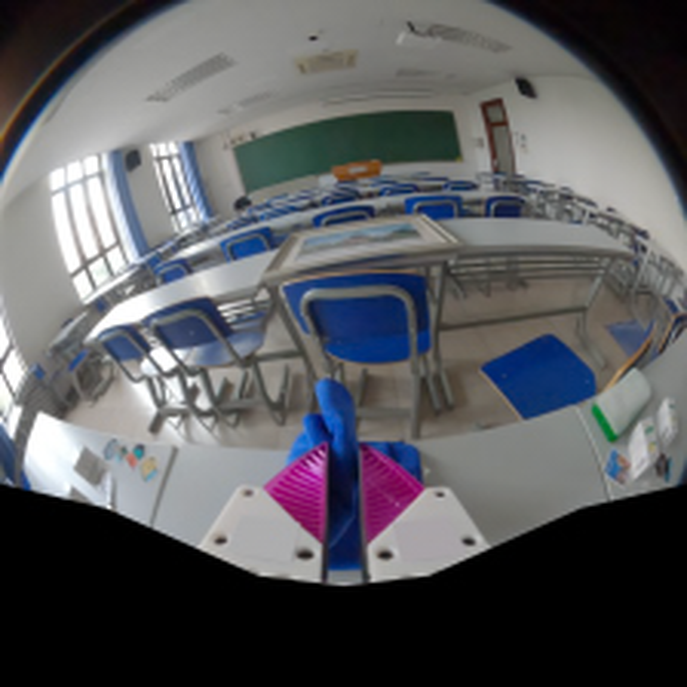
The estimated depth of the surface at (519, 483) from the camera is 0.218 m.
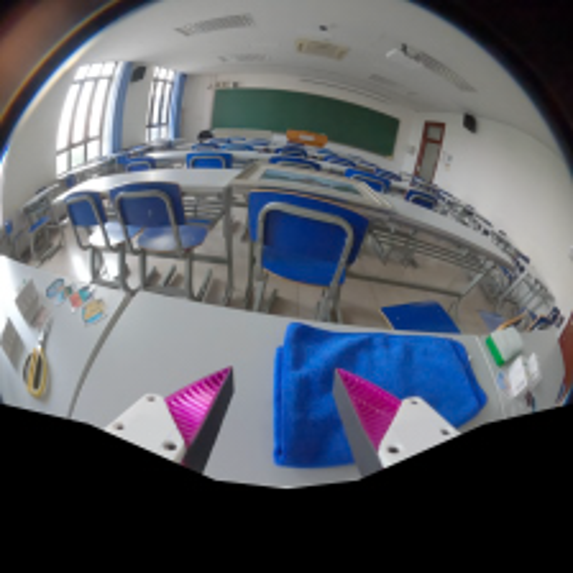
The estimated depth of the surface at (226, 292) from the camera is 1.370 m.
